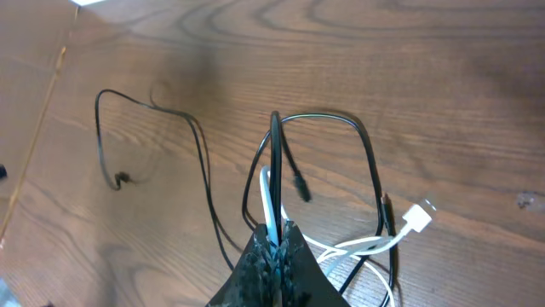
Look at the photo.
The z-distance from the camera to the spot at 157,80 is 54.0 cm.
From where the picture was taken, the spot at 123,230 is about 50.8 cm away.
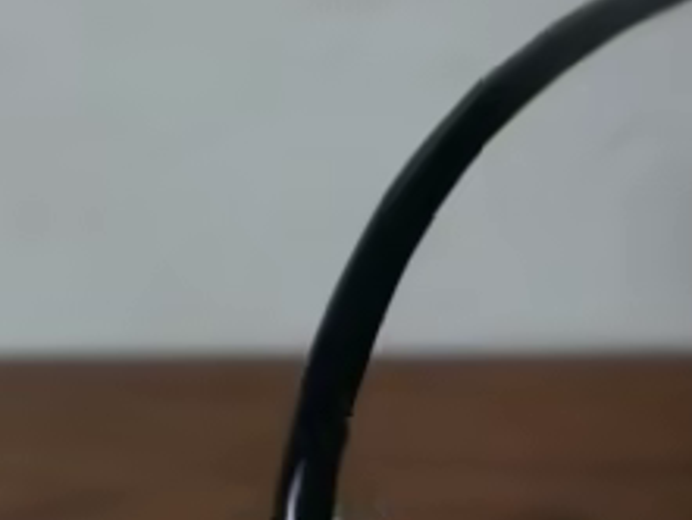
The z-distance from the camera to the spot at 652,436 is 33.3 cm.
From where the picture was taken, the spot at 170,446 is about 36.9 cm away.
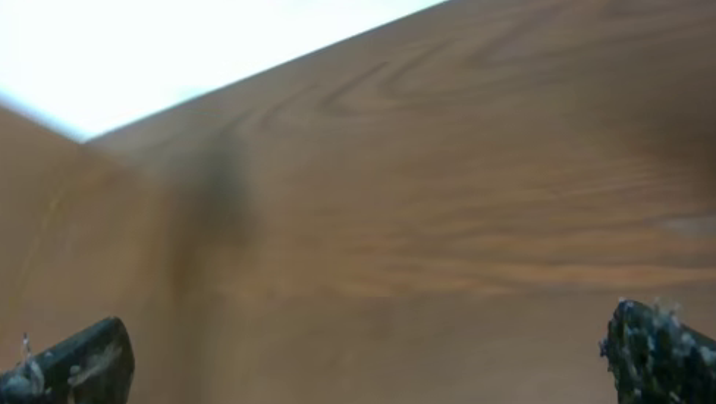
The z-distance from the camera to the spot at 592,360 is 33.3 cm.
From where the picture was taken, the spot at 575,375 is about 33.5 cm away.
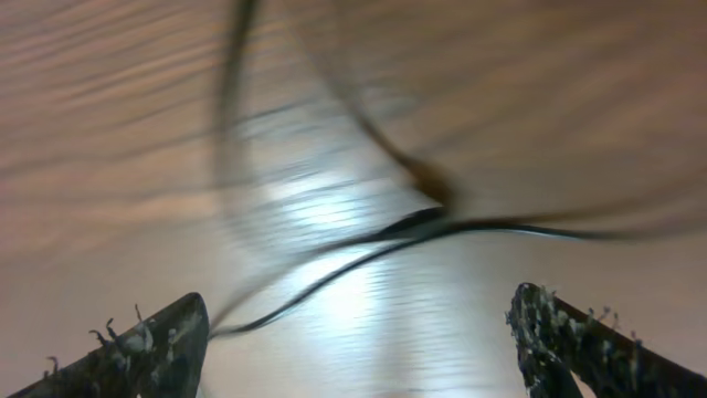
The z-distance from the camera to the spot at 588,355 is 6.7 cm.
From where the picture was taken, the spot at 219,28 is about 16.6 cm away.
